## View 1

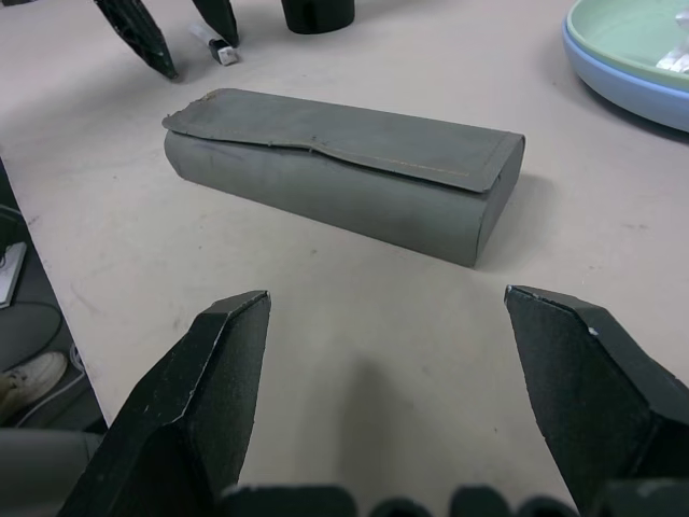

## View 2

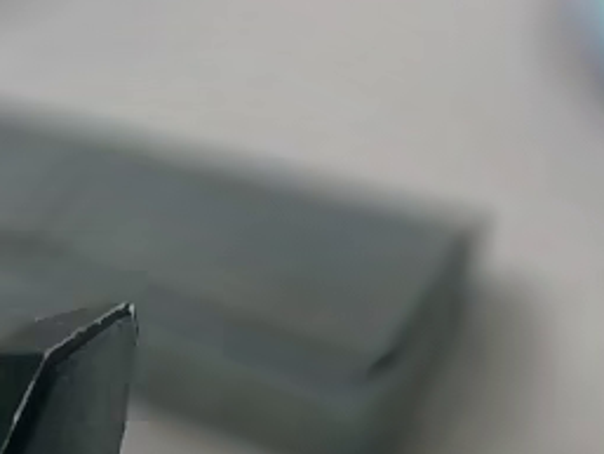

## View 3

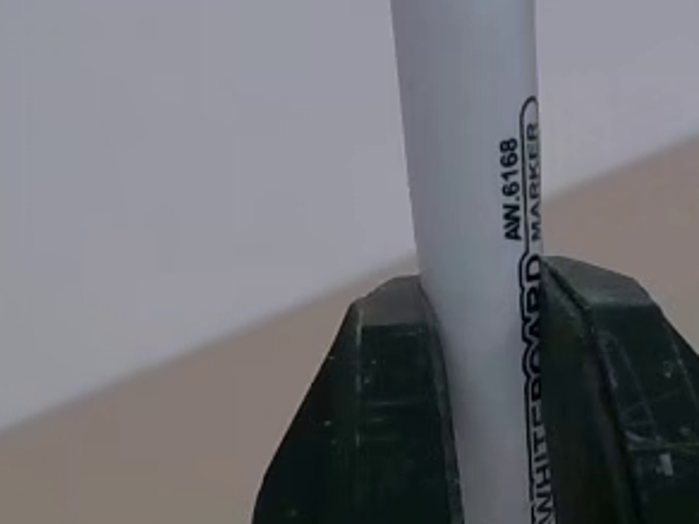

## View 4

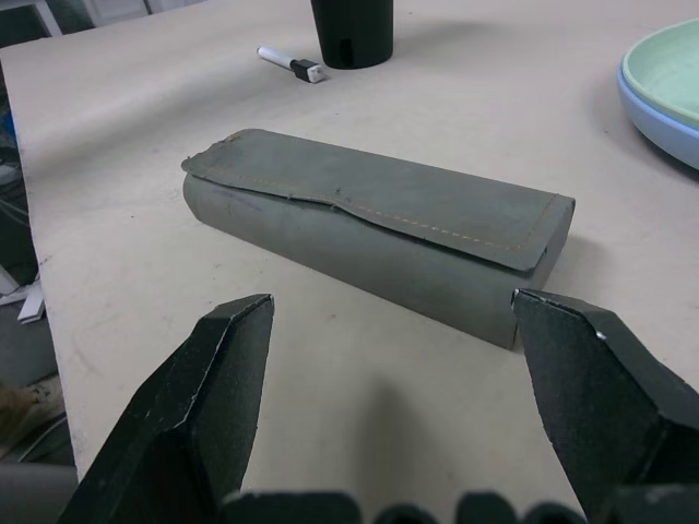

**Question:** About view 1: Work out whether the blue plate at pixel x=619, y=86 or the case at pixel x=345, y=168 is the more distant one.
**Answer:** blue plate

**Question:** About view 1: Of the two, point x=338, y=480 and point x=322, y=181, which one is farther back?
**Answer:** point x=322, y=181

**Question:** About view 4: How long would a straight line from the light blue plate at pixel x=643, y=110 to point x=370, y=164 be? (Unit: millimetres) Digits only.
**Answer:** 120

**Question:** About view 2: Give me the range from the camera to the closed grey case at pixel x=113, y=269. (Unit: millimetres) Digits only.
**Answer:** 164

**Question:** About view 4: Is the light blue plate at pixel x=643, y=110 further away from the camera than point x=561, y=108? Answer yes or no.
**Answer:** no

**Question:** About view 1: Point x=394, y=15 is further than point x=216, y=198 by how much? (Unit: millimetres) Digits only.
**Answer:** 154

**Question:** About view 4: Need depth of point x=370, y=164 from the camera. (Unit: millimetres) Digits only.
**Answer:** 170

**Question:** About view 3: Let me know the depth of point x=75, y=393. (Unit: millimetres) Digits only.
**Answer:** 600

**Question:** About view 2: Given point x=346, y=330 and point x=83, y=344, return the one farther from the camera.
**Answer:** point x=346, y=330

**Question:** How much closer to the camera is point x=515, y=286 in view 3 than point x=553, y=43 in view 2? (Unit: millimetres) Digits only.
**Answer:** 177

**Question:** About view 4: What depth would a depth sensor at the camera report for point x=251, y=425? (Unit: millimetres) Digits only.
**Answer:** 88

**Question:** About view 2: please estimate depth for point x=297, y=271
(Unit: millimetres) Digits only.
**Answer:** 160

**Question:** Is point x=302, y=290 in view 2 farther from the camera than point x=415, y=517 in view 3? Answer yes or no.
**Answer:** yes

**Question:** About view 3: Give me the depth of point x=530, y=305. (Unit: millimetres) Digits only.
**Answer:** 94

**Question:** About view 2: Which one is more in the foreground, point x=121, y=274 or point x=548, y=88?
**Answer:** point x=121, y=274

